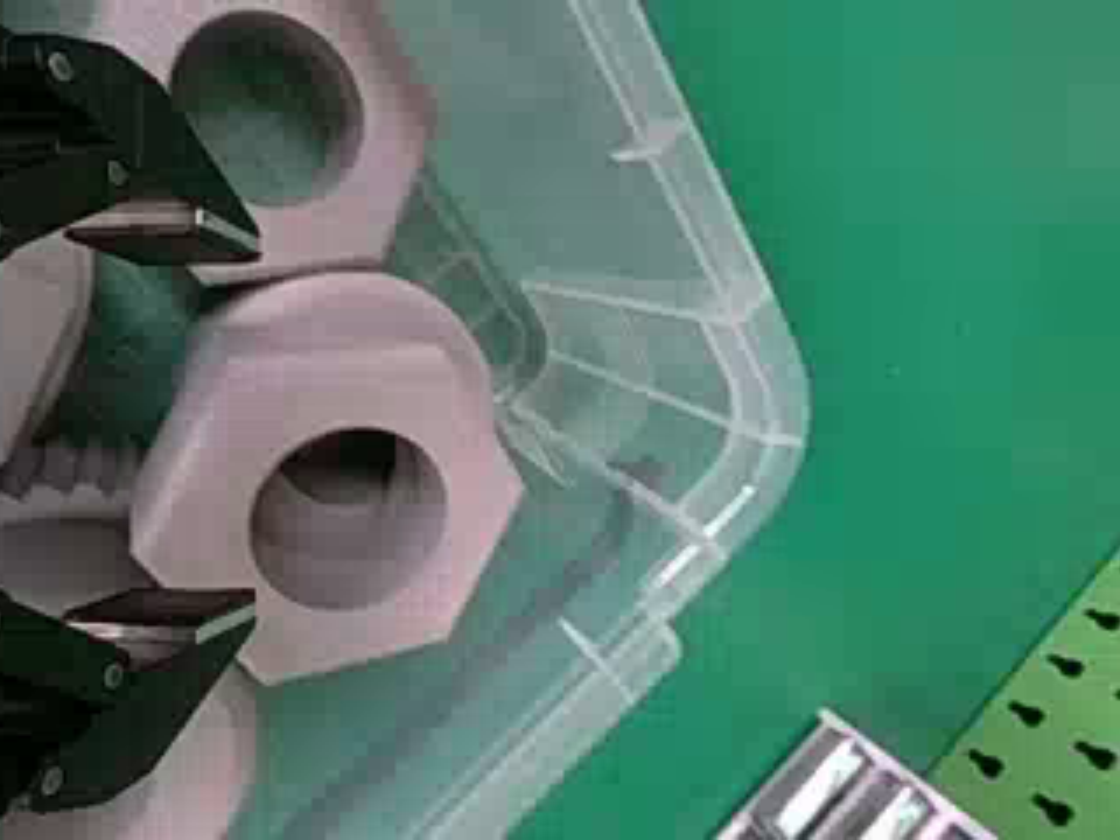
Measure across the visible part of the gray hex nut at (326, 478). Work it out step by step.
Actual span ~ 8.9 cm
Endpoints: (178, 404), (488, 559)
Apparent span = sqrt((488 - 178)**2 + (559 - 404)**2) = 347 px
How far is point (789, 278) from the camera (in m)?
0.38
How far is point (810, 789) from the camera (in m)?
0.44
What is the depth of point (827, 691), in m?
0.48
